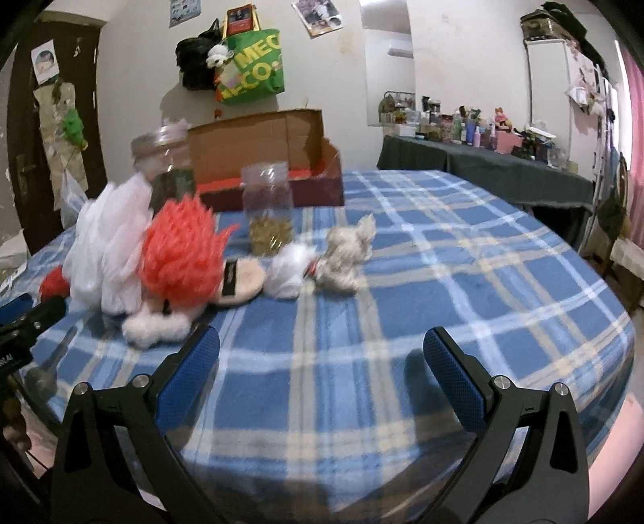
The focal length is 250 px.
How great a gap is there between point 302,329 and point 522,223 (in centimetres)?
29.4

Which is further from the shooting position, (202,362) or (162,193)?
(162,193)

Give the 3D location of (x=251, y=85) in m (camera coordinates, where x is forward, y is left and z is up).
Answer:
(0.929, 0.320, 0.803)

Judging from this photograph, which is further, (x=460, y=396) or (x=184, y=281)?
(x=184, y=281)

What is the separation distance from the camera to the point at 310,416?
0.093 meters

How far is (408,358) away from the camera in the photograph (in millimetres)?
115

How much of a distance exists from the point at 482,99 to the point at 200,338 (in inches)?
72.86

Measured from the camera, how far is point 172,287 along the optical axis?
12.5cm

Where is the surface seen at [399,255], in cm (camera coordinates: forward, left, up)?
(20.4, -6.7, 0.1)

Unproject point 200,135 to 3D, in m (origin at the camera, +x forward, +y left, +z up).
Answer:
(0.468, 0.271, 0.275)

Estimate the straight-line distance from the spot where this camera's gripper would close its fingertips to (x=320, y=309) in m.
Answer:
0.027

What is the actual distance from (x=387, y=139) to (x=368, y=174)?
89.4 centimetres

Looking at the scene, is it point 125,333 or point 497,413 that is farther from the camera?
point 125,333

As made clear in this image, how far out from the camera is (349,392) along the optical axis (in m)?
0.103

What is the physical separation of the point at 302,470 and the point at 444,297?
13.6cm

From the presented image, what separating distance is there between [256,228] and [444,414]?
0.629 ft

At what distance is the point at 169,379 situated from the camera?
64mm

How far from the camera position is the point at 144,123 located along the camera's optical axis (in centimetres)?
108.4

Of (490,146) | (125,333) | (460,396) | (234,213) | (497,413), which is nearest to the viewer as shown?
(497,413)

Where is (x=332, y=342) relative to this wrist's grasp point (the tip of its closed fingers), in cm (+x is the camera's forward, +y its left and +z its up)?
(0.1, -0.6, -1.0)

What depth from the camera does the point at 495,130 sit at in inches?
39.97

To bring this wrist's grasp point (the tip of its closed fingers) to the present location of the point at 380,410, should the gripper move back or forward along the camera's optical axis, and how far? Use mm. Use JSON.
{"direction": "back", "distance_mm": 36}

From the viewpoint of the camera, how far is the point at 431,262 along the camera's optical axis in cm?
19.0

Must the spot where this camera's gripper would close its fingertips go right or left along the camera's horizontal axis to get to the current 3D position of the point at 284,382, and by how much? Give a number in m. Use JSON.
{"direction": "left", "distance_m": 0.018}

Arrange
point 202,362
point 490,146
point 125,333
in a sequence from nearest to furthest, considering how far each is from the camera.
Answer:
1. point 202,362
2. point 125,333
3. point 490,146

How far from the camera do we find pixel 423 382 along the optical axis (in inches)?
4.03

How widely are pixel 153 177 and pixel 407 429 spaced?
24.4 centimetres
